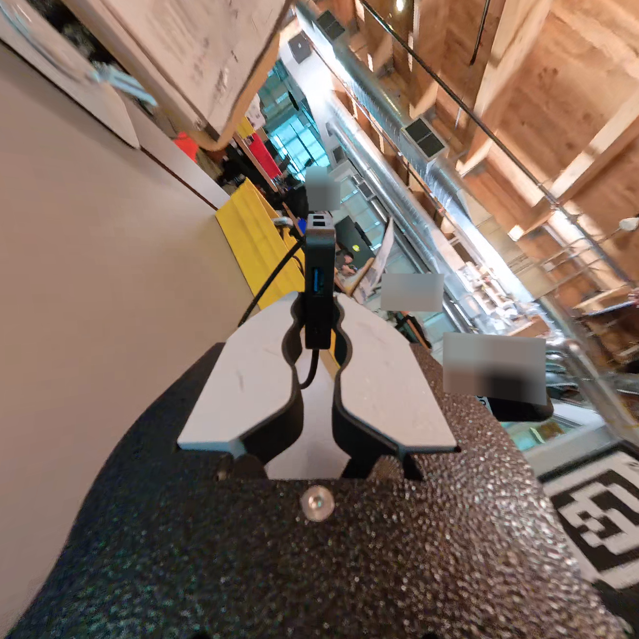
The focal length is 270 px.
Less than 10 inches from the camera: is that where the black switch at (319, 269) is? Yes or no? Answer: yes
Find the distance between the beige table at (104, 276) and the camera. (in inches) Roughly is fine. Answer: 9
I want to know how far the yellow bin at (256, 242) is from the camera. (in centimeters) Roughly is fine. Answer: 52
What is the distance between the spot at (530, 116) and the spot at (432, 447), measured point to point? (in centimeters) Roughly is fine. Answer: 425
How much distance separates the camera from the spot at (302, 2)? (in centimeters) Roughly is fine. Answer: 461
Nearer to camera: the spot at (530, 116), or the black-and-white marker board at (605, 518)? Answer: black-and-white marker board at (605, 518)
